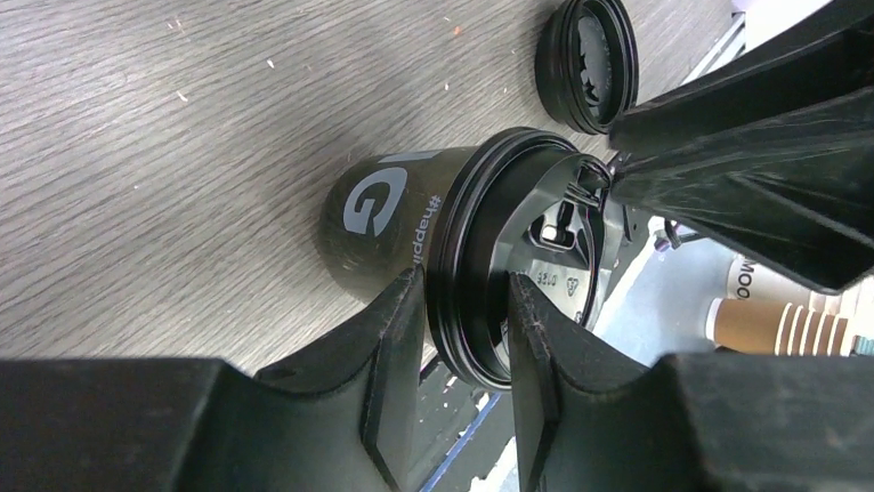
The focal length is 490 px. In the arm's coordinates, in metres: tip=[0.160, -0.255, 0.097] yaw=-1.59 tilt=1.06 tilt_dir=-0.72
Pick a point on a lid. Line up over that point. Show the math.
Lid: at (587, 57)
Where the gripper would land: (361, 256)
Offset right in the picture ≈ 0.193 m
Offset up in the picture ≈ 0.099 m
Picture right, in the arm's axes = (cos(yaw), sin(yaw)) = (cos(-1.59), sin(-1.59)) = (-0.019, -1.000)
Picture up, in the arm's axes = (-sin(yaw), cos(yaw)) = (1.000, -0.019)
Move = offset right × picture right + offset up × picture up = 0.193 × (-0.019, -1.000) + 0.099 × (1.000, -0.019) = (0.095, -0.195) m
Goal = tip + move = (0.160, -0.255) + (0.095, -0.195) = (0.255, -0.450) m
Length of the move = √(0.095² + (-0.195)²) = 0.217 m
Already lined up (within 0.02 m)? 0.217 ≥ 0.02, so no
